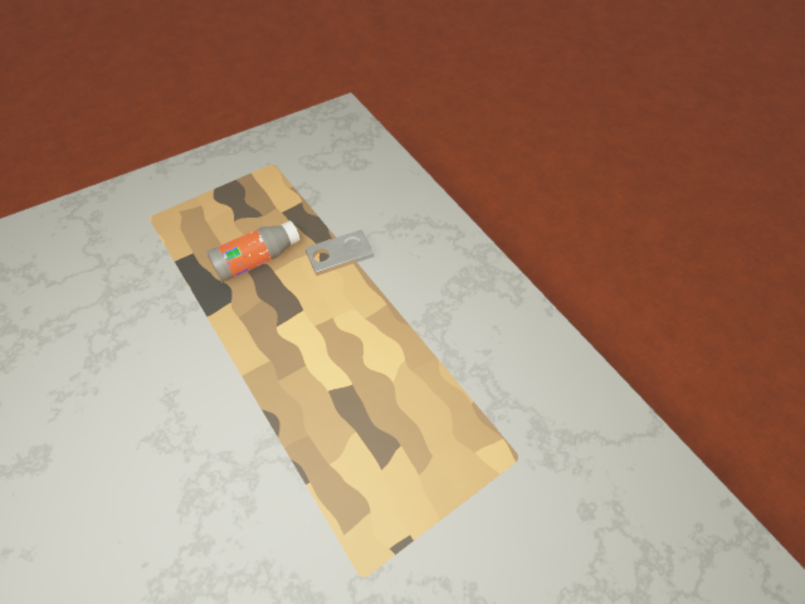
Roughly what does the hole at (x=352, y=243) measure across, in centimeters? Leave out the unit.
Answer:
2.3
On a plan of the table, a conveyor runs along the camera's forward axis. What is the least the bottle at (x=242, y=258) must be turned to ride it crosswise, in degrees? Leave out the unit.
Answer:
33
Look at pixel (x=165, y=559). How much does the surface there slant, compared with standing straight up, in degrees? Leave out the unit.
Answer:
90
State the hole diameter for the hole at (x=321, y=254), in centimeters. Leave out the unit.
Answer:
2.3
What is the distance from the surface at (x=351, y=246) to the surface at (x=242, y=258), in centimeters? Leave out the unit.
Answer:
14.5
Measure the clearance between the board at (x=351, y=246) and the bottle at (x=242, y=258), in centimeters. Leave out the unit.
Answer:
1.1
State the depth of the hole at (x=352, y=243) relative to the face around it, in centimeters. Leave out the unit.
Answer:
0.5
